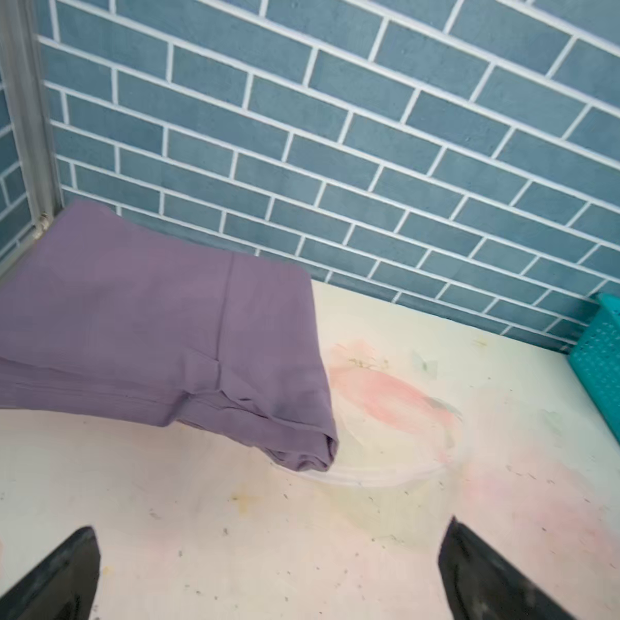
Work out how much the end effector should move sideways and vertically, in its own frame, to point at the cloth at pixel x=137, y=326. Left by 13.1 centimeters, then down by 6.5 centimeters
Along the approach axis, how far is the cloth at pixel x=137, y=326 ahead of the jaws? 24.1 centimeters
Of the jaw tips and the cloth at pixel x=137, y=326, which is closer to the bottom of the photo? The jaw tips
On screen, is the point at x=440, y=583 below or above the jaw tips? Below
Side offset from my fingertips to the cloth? Left by 13.1 centimeters
